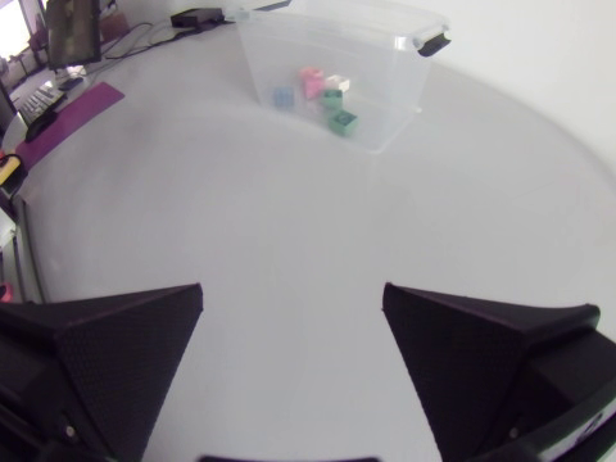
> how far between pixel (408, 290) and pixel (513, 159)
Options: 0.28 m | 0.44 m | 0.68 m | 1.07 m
0.44 m
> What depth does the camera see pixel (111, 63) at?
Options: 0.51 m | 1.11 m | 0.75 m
0.75 m
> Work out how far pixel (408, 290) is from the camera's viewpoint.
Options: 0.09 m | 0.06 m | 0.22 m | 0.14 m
0.09 m
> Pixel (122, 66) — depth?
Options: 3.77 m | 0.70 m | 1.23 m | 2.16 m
0.70 m
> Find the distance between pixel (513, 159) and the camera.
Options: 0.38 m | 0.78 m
0.38 m
